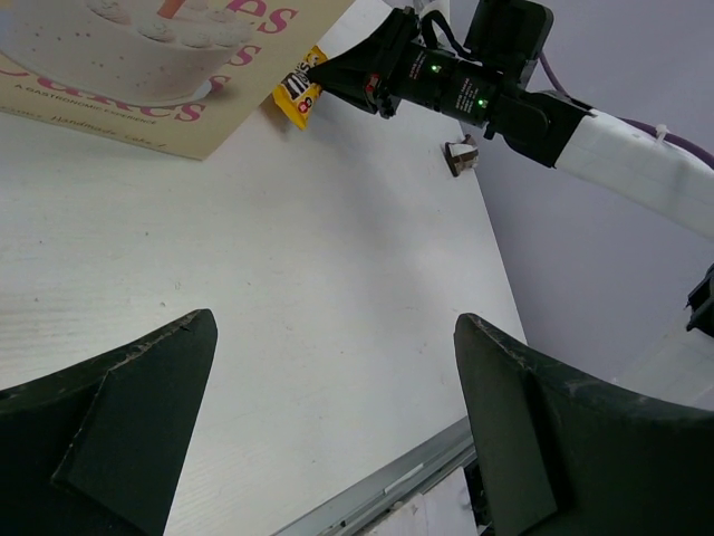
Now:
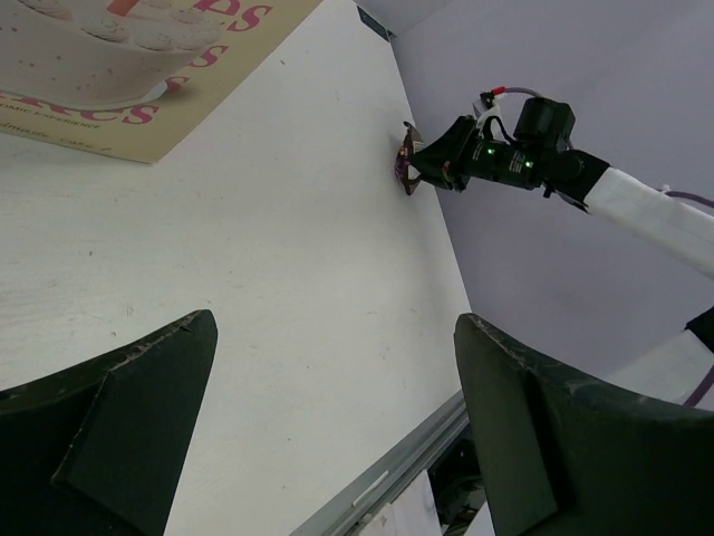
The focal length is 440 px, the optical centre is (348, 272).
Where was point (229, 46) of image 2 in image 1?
[261, 47]
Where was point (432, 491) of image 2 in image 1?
[468, 490]
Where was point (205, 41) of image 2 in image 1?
[239, 39]
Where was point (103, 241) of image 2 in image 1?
[157, 224]
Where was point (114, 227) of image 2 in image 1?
[167, 212]
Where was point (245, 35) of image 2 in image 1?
[275, 37]
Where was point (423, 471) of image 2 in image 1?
[459, 468]
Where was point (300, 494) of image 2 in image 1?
[331, 471]
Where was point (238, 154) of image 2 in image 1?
[281, 154]
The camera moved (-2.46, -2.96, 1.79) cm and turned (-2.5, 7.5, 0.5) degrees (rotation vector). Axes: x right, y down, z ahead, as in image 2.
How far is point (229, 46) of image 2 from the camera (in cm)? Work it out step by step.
Same point in image 1: (261, 47)
Lens distortion: small
Without the rotation = (261, 47) rotated by (2.5, -7.5, -0.5) degrees = (194, 14)
Shift in x = 194 − 229 = -35 px
Pixels from centre = 194 − 348 = -154 px
Depth = (focal length × move right − pixels from centre × move ahead) / shift = (440 × (-2.46) − (-154) × 1.79) / (-35) = (-1082.4 − (-275.66)) / (-35) = -806.74 / (-35) = 23.0 cm
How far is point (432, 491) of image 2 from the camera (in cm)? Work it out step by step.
Same point in image 1: (468, 490)
Lens distortion: small
Without the rotation = (468, 490) rotated by (2.5, -7.5, -0.5) degrees = (408, 460)
Shift in y = 460 − 491 = -31 px
Pixels from centre = 460 − 272 = 188 px
Depth = (focal length × move down − pixels from centre × move ahead) / shift = (440 × (-2.96) − 188 × 1.79) / (-31) = (-1302.4 − 336.52) / (-31) = -1638.92 / (-31) = 52.9 cm
